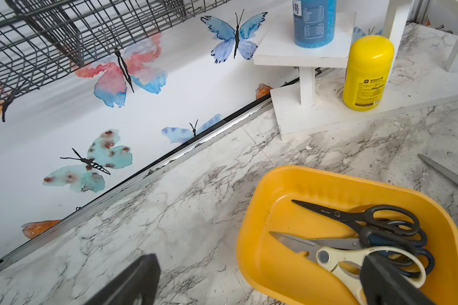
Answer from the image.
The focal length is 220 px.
The scissors at column 325, row 255 — how far ahead of the fingertips along the approach axis in inches? Digits only.
Answer: 5.6
Describe the move, relative to the hand, that would put the fingertips at the yellow bottle. Use inches.
Answer: right 7.4; up 1.8; forward 12.8
Must the end effector translate rightward to align with the scissors at column 325, row 255? Yes or no?
Answer: yes
